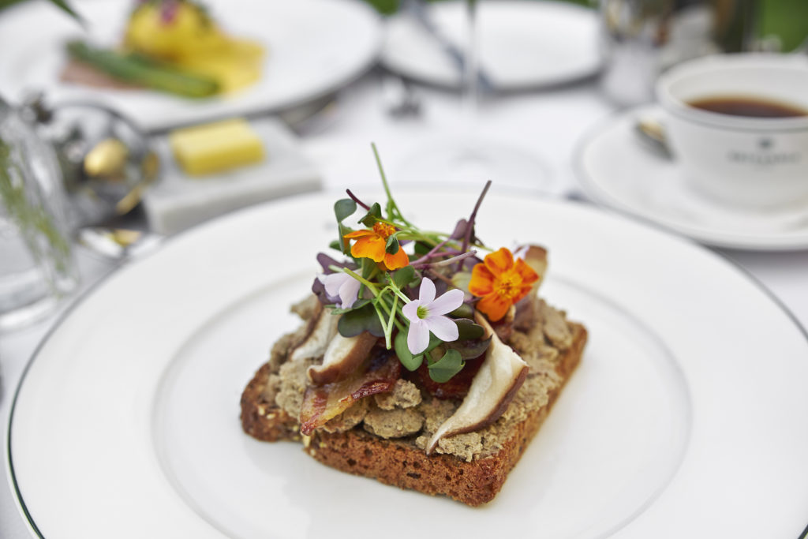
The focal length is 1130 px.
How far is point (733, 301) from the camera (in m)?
0.428
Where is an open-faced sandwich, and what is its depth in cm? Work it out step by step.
Position in the image: (417, 356)
Opposite edges: (243, 392), (582, 327)
Size in pixels = √((582 - 243)² + (392 - 327)²) = 345 px
Physical size ≈ 11.5 cm
Distance from the camera = focal length · physical size / size in pixels = 1130 · 11.5 / 345 = 37.7 cm
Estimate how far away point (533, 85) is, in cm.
63.6
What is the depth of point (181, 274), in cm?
45.8
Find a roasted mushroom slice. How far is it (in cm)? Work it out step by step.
Position in the image: (486, 390)
Opposite edges: (430, 452), (512, 349)
Size in pixels = √((512 - 430)² + (452 - 349)²) = 132 px
Physical size ≈ 4.3 cm
Distance from the camera = focal length · physical size / size in pixels = 1130 · 4.3 / 132 = 36.8 cm
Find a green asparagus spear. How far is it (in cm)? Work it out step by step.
Position in the image: (143, 71)
Opposite edges: (67, 48), (217, 91)
Size in pixels = √((217 - 67)² + (91 - 48)²) = 156 px
Physical size ≈ 9.0 cm
Distance from the camera = focal length · physical size / size in pixels = 1130 · 9.0 / 156 = 65.2 cm
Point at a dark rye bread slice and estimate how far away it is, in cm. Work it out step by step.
Position in the image: (404, 453)
Opposite edges: (246, 432), (535, 434)
Size in pixels = √((535 - 246)² + (434 - 432)²) = 289 px
Physical size ≈ 9.6 cm
Distance from the camera = focal length · physical size / size in pixels = 1130 · 9.6 / 289 = 37.5 cm
